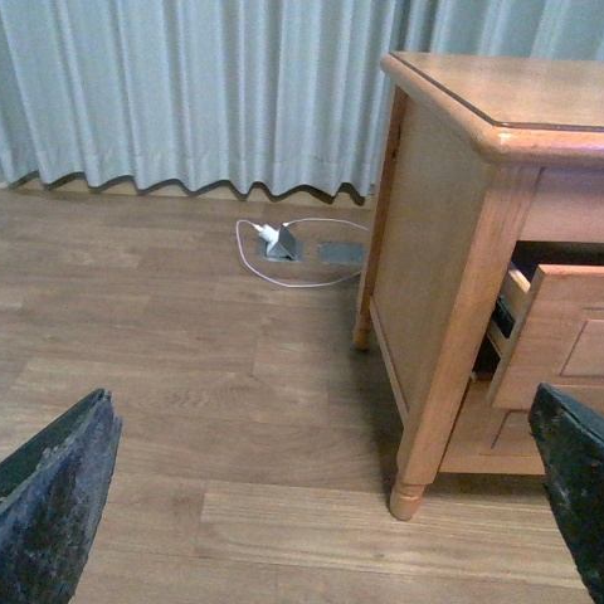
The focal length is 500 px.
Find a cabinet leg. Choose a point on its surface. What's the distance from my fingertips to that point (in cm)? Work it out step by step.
Where the fingertips would meet: at (319, 400), depth ≈ 10.2 cm
Cabinet leg: at (404, 500), depth ≈ 63.6 cm
Forward = object depth - fingertip depth = 63.6 - 10.2 = 53.4 cm
Right of the fingertips ≈ 16.2 cm
Down from the fingertips ≈ 22.4 cm
Straight-line distance = sqrt(forward^2 + right^2 + down^2) = sqrt(53.4^2 + 16.2^2 + 22.4^2) = 60.1 cm
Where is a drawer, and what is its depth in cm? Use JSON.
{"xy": [589, 307], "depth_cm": 43.9}
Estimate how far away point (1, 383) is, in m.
0.876
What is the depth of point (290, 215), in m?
1.508
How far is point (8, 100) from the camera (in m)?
1.454
